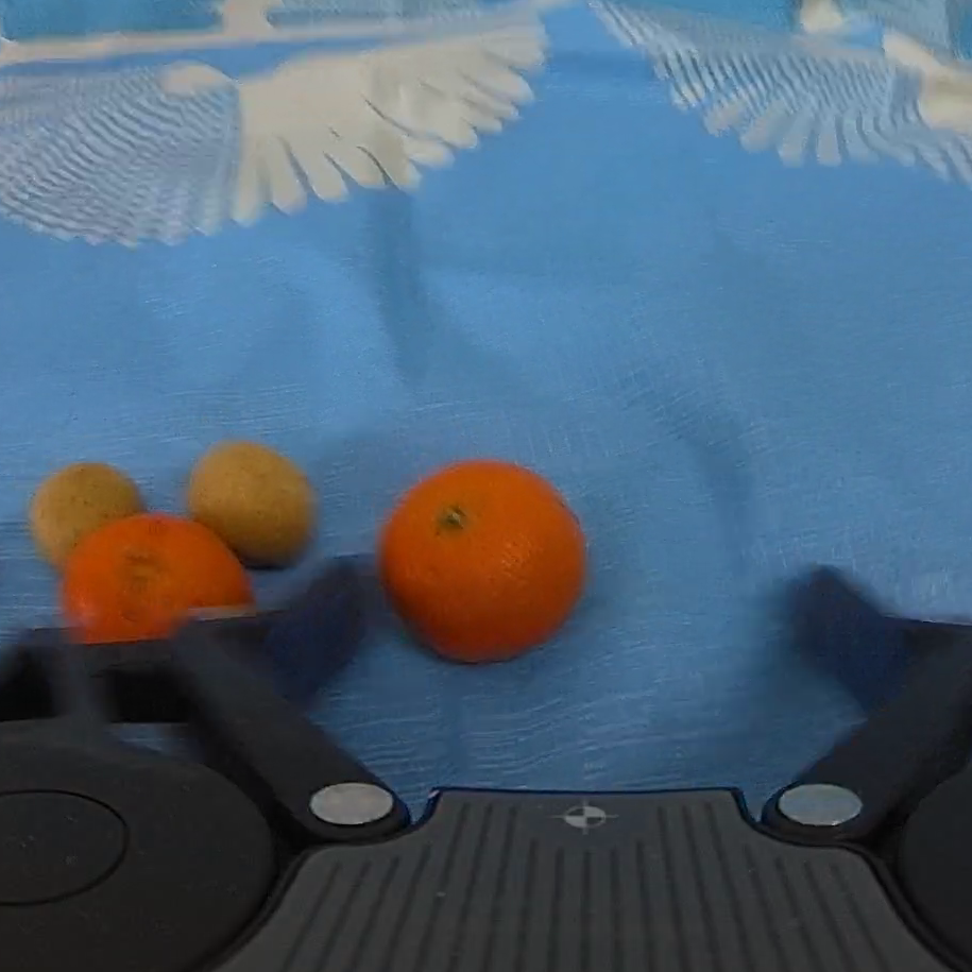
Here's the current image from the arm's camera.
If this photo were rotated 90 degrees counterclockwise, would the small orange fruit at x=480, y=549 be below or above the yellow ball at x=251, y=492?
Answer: above
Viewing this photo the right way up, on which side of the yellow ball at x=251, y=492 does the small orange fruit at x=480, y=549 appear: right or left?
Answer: right
